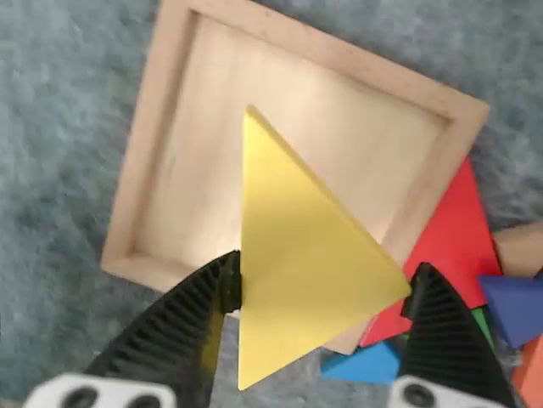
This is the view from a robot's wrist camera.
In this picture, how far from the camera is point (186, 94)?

approximately 0.155 metres

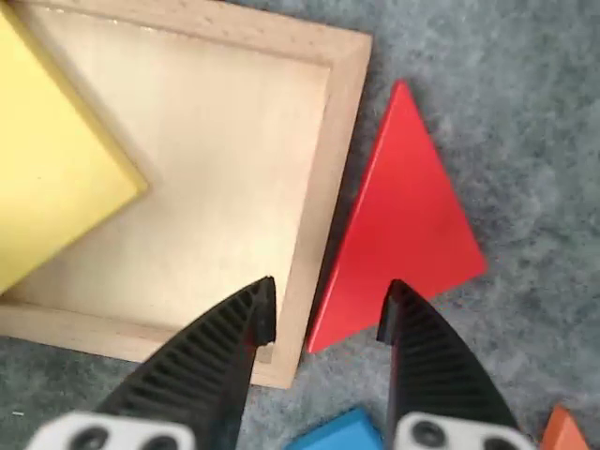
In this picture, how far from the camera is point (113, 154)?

approximately 0.142 metres

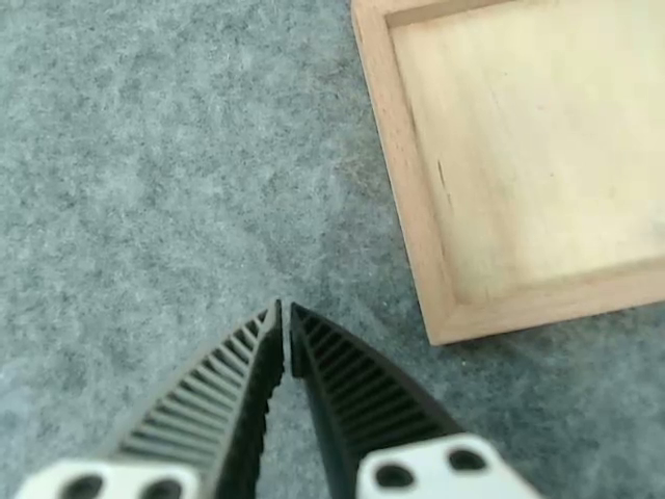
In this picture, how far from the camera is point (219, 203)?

approximately 0.149 metres

